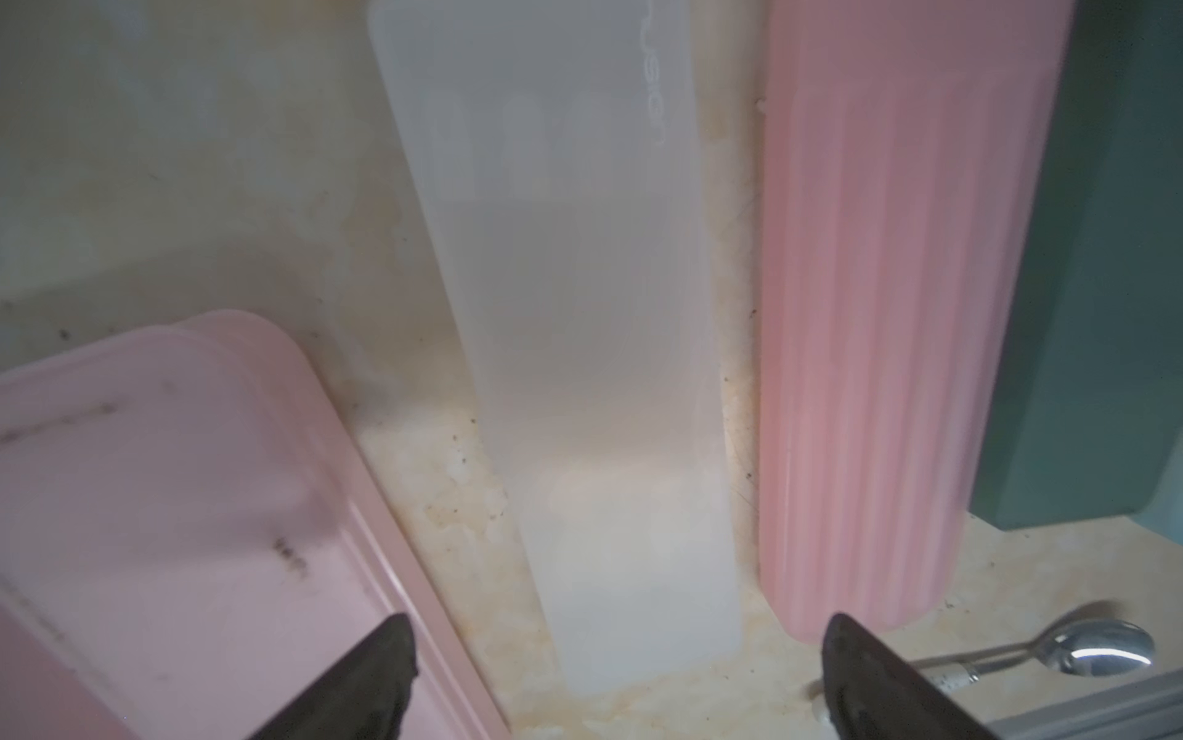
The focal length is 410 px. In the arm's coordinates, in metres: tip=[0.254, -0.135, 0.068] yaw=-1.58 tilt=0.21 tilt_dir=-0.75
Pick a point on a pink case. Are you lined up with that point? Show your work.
Pink case: at (914, 88)
Where the gripper would land: (580, 483)
Gap right in the image ≈ 0.097 m
Gap up in the image ≈ 0.117 m
Image right, in the arm's axes = (cos(yaw), sin(yaw)) = (cos(-1.58), sin(-1.58)) = (-0.009, -1.000)
Image up, in the arm's axes = (-sin(yaw), cos(yaw)) = (1.000, -0.009)
Move = gap right · image right + gap up · image up = 0.097 · (-0.009, -1.000) + 0.117 · (1.000, -0.009) = (0.116, -0.098) m
Goal = tip + move = (0.254, -0.135) + (0.116, -0.098) = (0.370, -0.233) m
Length of the move = √(0.116² + (-0.098)²) = 0.152 m
Lined up (within 0.02 m)? 0.152 ≥ 0.02, so no
